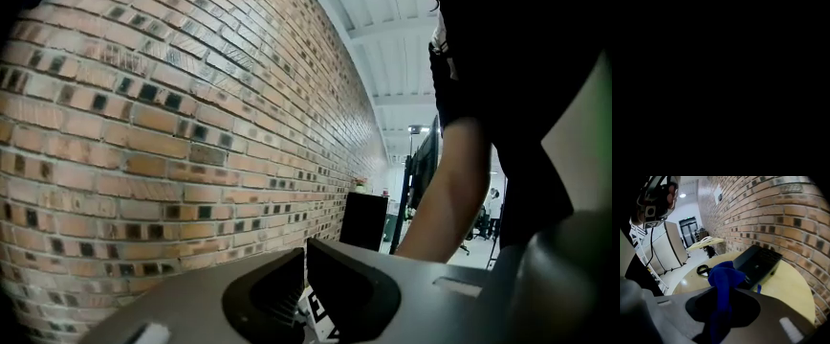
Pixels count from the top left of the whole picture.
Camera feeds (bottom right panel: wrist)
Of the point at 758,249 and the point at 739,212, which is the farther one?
the point at 739,212

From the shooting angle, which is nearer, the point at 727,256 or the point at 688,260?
the point at 727,256

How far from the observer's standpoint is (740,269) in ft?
0.510

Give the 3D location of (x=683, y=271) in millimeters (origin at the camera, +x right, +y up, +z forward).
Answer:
(-1364, -372, 1463)

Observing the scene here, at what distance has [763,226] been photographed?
0.947 ft

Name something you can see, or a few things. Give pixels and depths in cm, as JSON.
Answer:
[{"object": "phone", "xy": [758, 263], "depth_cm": 13.8}, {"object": "blue cloth", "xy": [723, 276], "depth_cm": 10.1}]

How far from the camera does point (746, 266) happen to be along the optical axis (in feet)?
0.499

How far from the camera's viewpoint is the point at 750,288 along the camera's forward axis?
0.122 m

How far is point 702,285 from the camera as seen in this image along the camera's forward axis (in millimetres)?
189

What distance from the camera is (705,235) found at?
244.1cm

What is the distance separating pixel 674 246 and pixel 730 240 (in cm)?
205.4

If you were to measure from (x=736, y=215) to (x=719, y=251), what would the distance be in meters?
1.170

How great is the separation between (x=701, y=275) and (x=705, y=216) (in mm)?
2647

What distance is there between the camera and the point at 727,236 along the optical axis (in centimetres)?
83.8

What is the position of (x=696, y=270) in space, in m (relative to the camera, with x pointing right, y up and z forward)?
(-0.145, -0.055, 0.253)

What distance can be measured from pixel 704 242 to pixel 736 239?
19.81 inches

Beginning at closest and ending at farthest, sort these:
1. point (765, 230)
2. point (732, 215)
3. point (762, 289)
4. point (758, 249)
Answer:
point (762, 289) < point (758, 249) < point (765, 230) < point (732, 215)

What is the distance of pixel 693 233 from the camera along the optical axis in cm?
439.7
